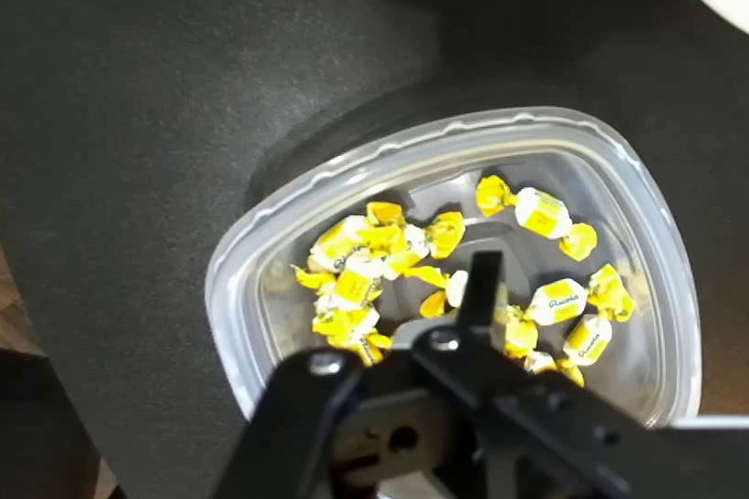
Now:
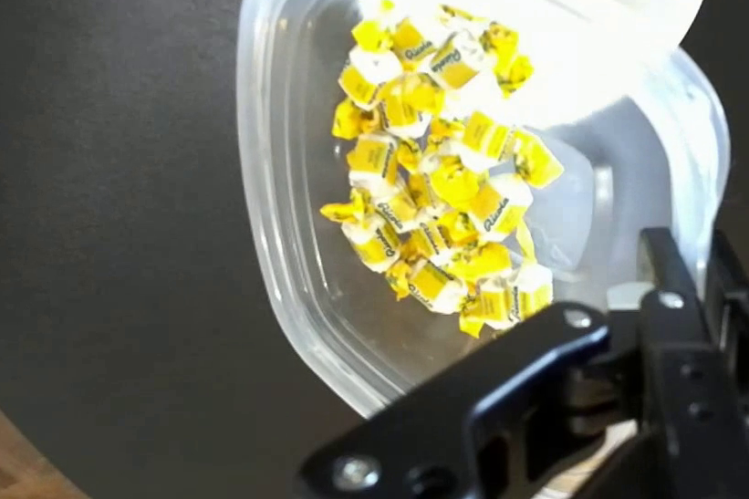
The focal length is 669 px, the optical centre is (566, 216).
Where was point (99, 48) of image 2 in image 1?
[272, 54]
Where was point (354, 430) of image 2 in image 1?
on the gripper
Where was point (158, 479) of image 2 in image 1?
out of view
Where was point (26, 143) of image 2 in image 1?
[188, 192]
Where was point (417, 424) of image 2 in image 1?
on the gripper
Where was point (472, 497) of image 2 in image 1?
on the gripper
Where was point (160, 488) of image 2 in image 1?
out of view
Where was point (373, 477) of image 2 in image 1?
on the gripper
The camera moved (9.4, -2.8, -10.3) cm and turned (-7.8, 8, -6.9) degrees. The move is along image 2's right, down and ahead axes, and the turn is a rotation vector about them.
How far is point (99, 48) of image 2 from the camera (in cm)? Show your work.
In image 1: (272, 54)
Lens distortion: small
Without the rotation = (272, 54) rotated by (7.8, -8, 6.9) degrees = (165, -109)
Parallax in y = -109 - 48 = -157 px
Pixels from centre = -109 - 216 = -325 px
Depth = (focal length * move down - pixels from centre * move ahead) / parallax = (669 * (-2.8) - (-325) * (-10.3)) / (-157) = (-1873.2 - 3347.5) / (-157) = -5220.7 / (-157) = 33.3 cm
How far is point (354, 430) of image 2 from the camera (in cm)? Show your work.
In image 1: it moves with the camera, so can't triangulate
Estimated depth ≈ 9.3 cm
